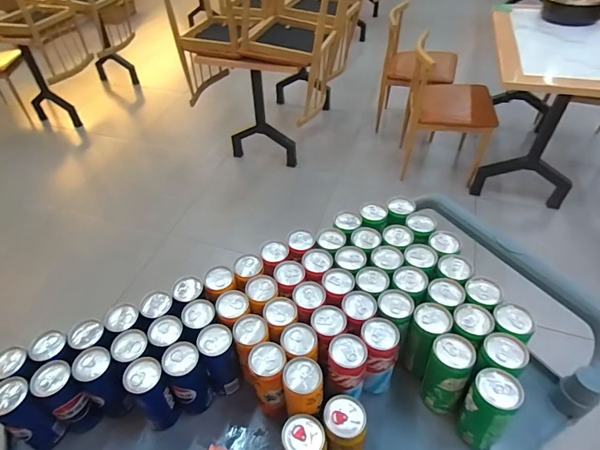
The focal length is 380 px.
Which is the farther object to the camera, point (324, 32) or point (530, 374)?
point (324, 32)

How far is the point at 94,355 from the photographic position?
54.7 centimetres

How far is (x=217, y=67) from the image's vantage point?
2428 mm

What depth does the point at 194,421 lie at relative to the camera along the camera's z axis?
2.073ft

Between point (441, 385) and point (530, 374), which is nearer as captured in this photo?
point (441, 385)

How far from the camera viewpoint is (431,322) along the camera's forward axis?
0.59 meters

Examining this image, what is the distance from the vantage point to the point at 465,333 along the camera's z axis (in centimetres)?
57.5

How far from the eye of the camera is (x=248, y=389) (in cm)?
65.6

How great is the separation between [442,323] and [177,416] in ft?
1.49

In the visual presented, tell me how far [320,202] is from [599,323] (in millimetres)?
1876

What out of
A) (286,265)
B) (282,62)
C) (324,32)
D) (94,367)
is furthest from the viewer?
(282,62)

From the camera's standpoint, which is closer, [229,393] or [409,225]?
[229,393]

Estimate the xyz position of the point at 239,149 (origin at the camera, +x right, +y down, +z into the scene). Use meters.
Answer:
(-0.409, -0.501, 2.520)

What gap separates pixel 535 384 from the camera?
2.168 feet

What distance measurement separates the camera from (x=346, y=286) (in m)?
0.66

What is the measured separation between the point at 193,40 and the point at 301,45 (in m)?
0.63

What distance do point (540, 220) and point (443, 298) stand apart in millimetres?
2057

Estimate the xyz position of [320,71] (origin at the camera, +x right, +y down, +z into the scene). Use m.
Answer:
(0.102, -0.797, 2.005)

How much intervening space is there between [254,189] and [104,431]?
193.5 centimetres

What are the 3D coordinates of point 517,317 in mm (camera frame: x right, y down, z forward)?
(320, 137, 597)

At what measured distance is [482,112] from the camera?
2136mm

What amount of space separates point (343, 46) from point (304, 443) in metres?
2.41

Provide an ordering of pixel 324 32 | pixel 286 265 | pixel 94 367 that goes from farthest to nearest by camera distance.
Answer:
pixel 324 32, pixel 286 265, pixel 94 367
